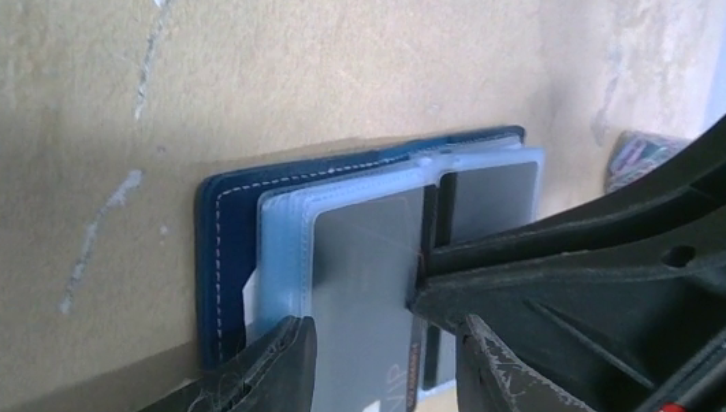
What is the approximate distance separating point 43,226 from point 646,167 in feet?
1.122

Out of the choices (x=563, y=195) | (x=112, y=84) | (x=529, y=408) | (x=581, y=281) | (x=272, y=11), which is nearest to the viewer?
(x=529, y=408)

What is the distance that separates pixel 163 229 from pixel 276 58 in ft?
0.155

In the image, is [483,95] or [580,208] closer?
[580,208]

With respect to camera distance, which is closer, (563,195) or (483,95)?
(483,95)

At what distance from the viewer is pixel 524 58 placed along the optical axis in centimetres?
24.0

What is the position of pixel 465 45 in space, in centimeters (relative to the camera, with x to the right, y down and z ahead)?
(3.6, -5.5, 20.3)

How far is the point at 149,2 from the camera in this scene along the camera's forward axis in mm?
115

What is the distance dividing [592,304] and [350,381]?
0.078 m

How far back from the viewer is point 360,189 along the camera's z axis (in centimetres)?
16.1

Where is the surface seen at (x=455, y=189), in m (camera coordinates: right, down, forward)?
(0.031, -0.005, 0.193)

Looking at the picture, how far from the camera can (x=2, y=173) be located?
102mm

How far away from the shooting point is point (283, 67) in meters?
0.143

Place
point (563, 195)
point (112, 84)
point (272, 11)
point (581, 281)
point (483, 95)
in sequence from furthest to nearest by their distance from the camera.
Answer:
point (563, 195) > point (483, 95) > point (581, 281) > point (272, 11) > point (112, 84)

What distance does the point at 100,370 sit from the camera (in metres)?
0.124

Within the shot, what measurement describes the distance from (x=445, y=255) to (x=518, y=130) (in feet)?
0.268

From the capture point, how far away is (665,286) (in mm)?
169

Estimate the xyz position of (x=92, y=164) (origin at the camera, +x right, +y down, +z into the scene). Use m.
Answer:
(-0.050, -0.007, 0.113)

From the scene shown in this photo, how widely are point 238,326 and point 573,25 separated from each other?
0.216m

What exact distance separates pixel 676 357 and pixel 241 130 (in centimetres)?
14.2

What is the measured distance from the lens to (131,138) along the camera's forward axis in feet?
0.388

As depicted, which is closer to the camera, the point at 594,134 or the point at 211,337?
the point at 211,337

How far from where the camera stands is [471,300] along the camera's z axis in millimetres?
183
